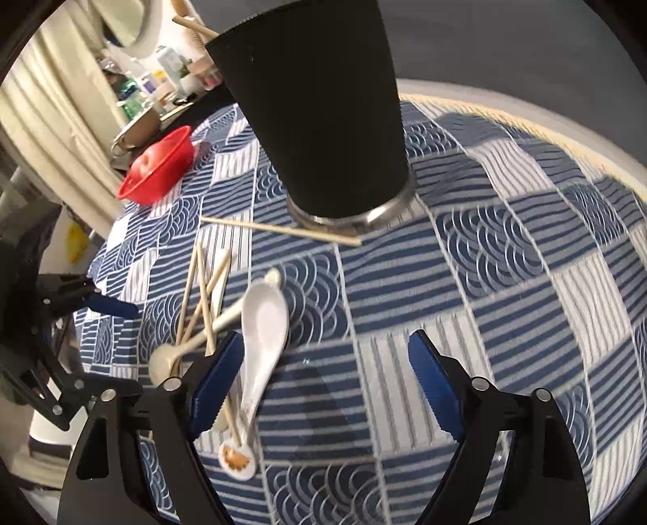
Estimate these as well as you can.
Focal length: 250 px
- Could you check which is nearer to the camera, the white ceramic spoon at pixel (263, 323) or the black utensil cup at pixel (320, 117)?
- the black utensil cup
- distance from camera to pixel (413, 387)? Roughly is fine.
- 5 inches
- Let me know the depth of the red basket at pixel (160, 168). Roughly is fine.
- 12 inches
